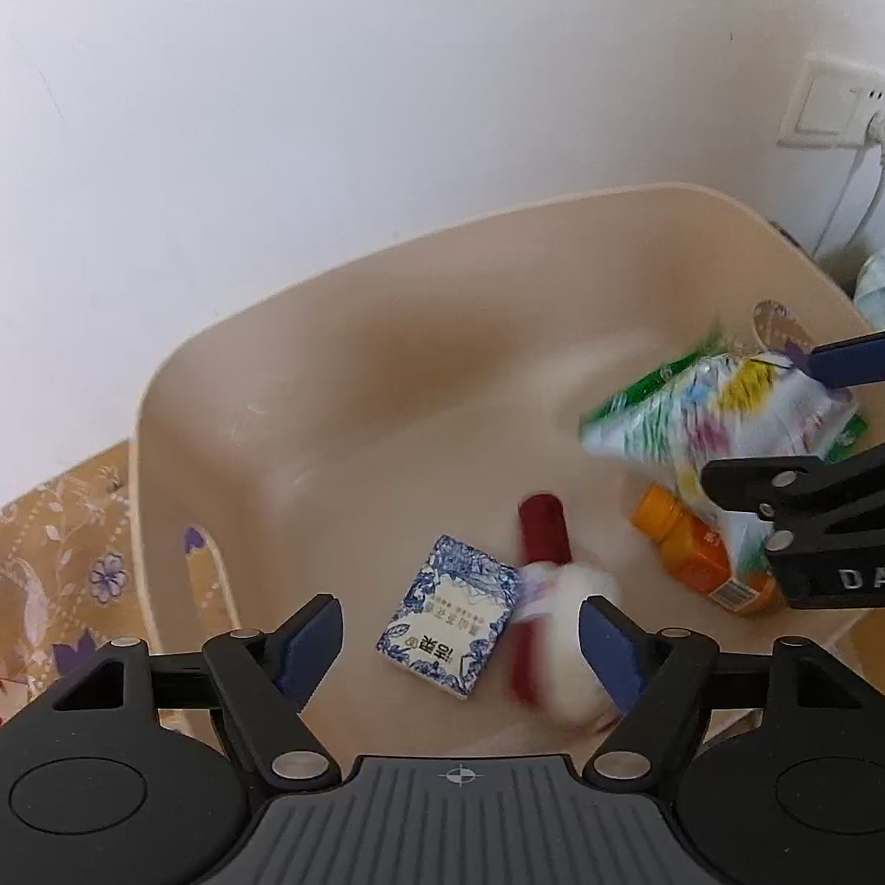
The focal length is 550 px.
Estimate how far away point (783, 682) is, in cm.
7.4
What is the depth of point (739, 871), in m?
0.040
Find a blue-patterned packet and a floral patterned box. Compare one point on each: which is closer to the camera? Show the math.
Blue-patterned packet: pixel (450, 627), depth ≈ 22.2 cm
Floral patterned box: pixel (40, 561), depth ≈ 26.0 cm
Compare the depths: 22.2 < 26.0
Closer to the camera: blue-patterned packet
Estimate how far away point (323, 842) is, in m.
0.048
